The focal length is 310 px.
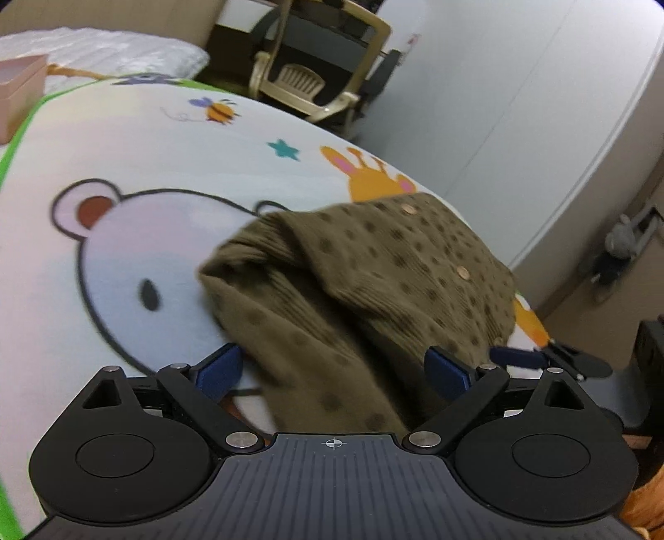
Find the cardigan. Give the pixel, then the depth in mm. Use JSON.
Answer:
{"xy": [374, 291], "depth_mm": 168}

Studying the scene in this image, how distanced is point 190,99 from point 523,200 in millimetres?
873

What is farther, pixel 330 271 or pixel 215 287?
pixel 330 271

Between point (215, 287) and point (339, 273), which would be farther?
point (339, 273)

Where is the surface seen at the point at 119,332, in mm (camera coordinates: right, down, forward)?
(-101, 28, 120)

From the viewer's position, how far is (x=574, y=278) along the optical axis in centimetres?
98.1

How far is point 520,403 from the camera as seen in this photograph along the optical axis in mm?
78

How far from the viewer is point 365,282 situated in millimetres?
176

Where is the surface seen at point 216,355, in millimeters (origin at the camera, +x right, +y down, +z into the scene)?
(-47, 33, 117)

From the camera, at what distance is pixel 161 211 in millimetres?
189

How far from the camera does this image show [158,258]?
0.534ft

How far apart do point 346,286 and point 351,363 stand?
4.7 cm

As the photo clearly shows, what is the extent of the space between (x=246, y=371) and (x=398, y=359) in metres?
0.07

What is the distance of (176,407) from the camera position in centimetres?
7.4

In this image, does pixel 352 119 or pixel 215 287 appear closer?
pixel 215 287

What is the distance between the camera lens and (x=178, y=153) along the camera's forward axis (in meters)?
0.24

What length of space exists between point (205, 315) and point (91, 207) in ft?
0.36

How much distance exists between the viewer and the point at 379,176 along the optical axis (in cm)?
45.2
